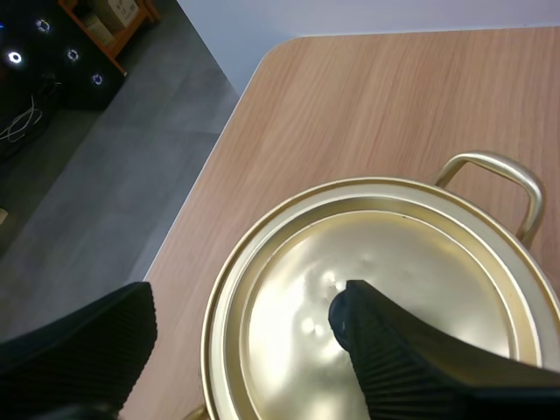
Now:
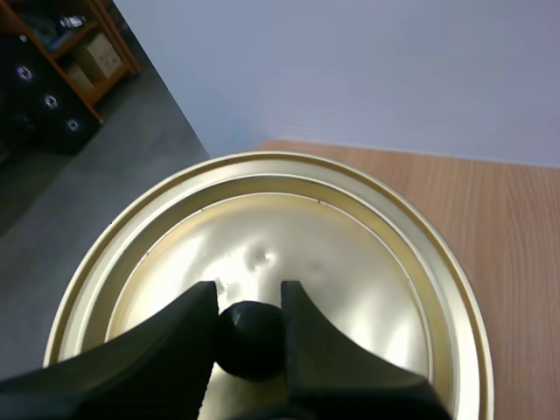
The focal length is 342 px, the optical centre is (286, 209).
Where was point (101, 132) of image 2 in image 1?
[126, 85]
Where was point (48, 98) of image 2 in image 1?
[69, 51]
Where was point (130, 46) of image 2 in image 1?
out of view
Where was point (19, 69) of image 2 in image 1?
[37, 21]
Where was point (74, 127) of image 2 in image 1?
[99, 81]
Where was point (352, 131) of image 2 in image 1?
[388, 12]
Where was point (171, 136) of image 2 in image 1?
[195, 82]
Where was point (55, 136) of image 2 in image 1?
[82, 92]
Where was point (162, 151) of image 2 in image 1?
[187, 99]
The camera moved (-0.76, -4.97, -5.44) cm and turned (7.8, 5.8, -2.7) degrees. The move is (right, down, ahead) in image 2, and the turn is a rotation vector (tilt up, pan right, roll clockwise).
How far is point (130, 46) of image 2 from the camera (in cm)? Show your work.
In image 1: out of view, so can't triangulate
Estimated depth: about 263.4 cm
